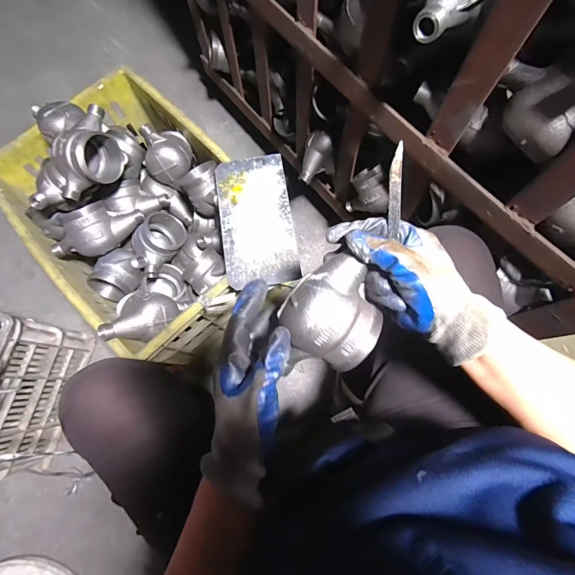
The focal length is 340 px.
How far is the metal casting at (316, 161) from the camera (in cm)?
68.7
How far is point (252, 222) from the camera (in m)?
0.57
